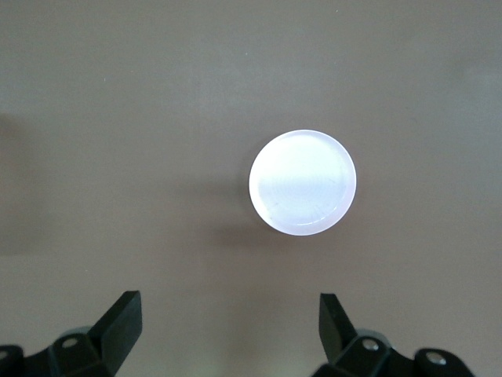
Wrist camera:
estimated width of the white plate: 18.4cm
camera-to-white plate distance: 53.1cm
